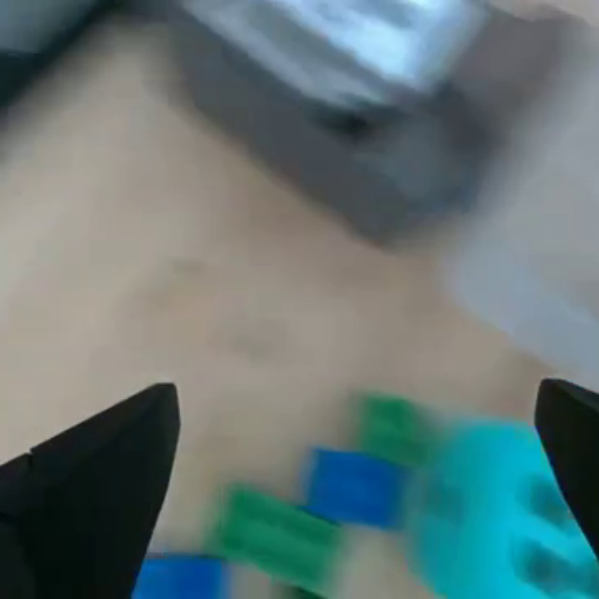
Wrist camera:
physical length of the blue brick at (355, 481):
1.9 inches
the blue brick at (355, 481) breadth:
1.3 inches
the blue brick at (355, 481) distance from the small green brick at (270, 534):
1.9 inches
